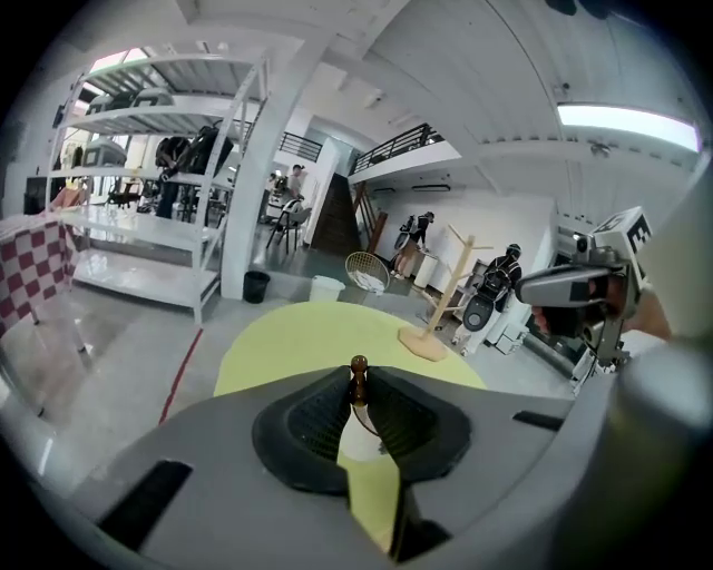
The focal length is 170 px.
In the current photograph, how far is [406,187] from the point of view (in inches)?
172.67

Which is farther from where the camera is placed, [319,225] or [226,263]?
[319,225]

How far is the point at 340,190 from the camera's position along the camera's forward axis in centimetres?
502.7

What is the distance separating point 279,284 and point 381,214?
8.856ft

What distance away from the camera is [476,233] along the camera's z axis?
2.75 metres

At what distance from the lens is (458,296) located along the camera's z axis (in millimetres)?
2714

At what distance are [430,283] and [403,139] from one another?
11.806 feet

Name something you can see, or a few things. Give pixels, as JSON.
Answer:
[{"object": "brown knobbed handle", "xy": [358, 379]}, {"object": "cup", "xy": [354, 440]}]

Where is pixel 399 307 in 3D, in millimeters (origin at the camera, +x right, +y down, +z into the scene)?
(650, 343, 2434)

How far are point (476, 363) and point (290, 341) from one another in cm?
230.4

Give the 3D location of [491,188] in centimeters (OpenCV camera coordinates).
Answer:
(261.9, -185.3, 244.4)

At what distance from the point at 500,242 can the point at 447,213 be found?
1.42 meters

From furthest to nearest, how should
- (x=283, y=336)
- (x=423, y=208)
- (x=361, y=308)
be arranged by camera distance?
1. (x=423, y=208)
2. (x=361, y=308)
3. (x=283, y=336)

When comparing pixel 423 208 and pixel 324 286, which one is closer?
pixel 324 286

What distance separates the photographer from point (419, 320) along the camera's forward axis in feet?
8.21

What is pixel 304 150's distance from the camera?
4942 millimetres

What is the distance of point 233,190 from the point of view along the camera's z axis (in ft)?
3.46

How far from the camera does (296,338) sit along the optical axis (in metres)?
0.33
